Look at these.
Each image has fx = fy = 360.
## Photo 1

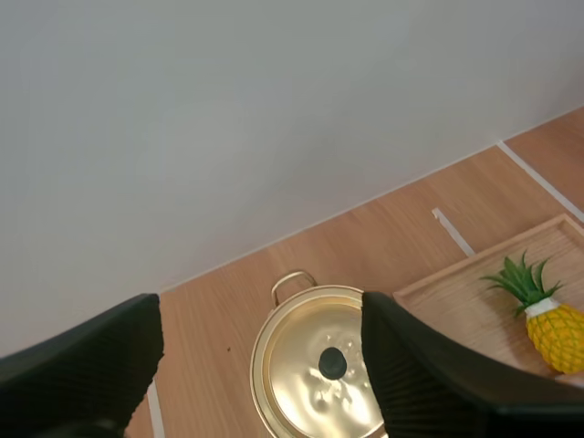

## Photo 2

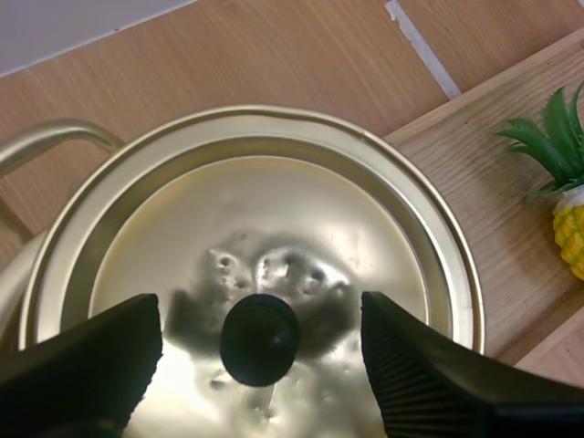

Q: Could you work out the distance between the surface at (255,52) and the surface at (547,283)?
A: 9.9 inches
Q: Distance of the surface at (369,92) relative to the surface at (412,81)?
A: 1.4 inches
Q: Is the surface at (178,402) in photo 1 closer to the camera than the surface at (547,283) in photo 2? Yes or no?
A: No
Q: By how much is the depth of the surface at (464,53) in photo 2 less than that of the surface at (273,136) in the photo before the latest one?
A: 3.2 inches
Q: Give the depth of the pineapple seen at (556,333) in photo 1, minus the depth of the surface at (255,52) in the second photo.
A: 4.6 inches
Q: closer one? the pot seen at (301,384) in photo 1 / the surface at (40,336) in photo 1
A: The pot seen at (301,384) in photo 1
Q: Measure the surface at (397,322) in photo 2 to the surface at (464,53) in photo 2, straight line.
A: 10.1 inches
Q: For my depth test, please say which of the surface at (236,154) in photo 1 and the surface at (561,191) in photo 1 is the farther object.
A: The surface at (561,191) in photo 1
